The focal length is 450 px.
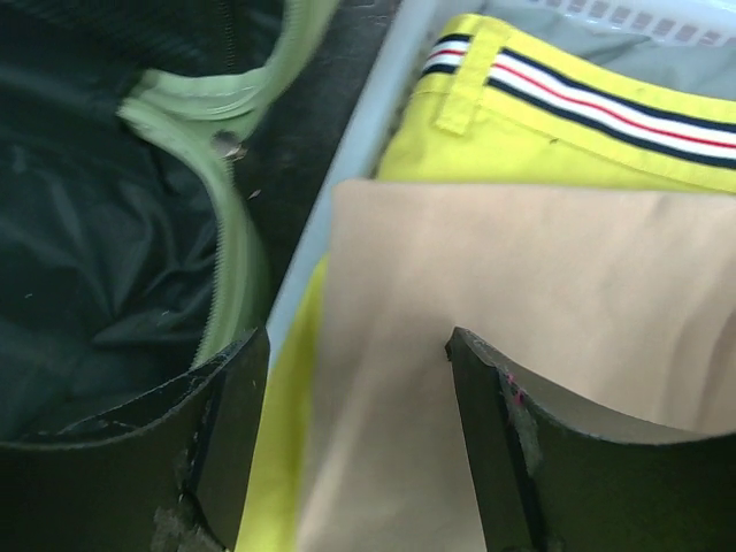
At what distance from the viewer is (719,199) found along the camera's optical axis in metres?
0.159

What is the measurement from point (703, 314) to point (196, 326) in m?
0.236

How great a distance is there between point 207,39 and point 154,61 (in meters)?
0.033

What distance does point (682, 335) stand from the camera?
15.2 centimetres

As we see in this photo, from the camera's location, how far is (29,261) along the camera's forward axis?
0.892 ft

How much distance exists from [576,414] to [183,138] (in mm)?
169

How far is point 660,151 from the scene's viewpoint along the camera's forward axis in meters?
0.168

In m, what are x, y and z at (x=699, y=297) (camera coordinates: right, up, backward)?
(0.115, -0.007, -0.153)

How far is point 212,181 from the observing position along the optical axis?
0.177 m

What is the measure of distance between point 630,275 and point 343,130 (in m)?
0.207

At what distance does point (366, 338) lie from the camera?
146mm

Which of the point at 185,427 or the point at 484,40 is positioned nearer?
the point at 185,427

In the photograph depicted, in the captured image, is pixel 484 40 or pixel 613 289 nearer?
pixel 613 289

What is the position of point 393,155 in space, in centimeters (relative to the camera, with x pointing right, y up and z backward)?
(1.1, 4.8, -17.6)

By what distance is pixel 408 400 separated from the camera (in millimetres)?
145

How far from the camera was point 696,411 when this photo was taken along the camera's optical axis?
147 millimetres

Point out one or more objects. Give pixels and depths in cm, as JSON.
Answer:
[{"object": "beige cloth", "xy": [518, 276], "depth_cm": 15.4}, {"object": "white basket", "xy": [345, 150], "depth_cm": 18.6}, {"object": "yellow garment", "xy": [552, 128], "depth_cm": 17.2}]

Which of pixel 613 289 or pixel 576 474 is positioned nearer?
pixel 576 474
